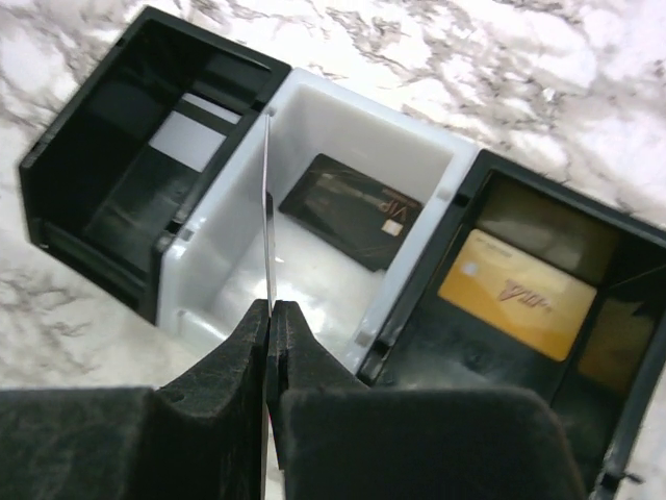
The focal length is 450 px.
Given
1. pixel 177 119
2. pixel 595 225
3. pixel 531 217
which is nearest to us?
pixel 595 225

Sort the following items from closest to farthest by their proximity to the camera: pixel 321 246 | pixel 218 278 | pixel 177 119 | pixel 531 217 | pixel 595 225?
pixel 595 225 < pixel 531 217 < pixel 218 278 < pixel 321 246 < pixel 177 119

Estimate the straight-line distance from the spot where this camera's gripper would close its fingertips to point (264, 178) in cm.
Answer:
15.5

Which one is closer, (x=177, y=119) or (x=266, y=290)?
(x=266, y=290)

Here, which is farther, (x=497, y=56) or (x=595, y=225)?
(x=497, y=56)

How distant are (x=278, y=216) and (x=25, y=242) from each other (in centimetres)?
20.3

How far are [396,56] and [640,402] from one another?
0.287 meters

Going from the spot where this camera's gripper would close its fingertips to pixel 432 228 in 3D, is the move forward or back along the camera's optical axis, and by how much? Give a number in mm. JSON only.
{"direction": "forward", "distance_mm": 94}

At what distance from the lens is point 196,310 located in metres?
0.279

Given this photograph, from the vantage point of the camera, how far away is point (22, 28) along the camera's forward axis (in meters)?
0.401

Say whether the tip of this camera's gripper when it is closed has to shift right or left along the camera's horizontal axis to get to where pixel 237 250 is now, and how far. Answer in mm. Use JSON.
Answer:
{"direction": "left", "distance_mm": 46}

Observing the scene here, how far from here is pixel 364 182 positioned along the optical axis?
1.067 feet

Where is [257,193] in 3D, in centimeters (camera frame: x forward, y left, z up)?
(29.0, 4.9, 3.7)

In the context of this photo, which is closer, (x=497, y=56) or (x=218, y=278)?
(x=218, y=278)

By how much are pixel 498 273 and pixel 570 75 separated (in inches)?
6.71

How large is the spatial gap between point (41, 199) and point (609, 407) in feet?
1.142

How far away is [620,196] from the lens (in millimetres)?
325

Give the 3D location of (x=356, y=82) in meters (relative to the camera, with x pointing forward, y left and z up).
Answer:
(0.363, -0.018, 0.133)

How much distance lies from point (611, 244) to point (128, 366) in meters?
0.309

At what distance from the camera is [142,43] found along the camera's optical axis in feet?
0.969

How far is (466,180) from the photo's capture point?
248 millimetres

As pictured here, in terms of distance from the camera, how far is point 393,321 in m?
0.227

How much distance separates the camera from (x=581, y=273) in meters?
0.297

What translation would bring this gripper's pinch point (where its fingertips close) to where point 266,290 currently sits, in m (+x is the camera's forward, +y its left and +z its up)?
(0.166, 0.028, -0.009)

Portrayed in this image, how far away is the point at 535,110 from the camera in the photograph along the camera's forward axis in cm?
34.8

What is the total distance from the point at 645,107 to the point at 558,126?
63 mm

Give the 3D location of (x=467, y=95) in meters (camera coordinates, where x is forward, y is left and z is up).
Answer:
(0.355, -0.102, 0.119)
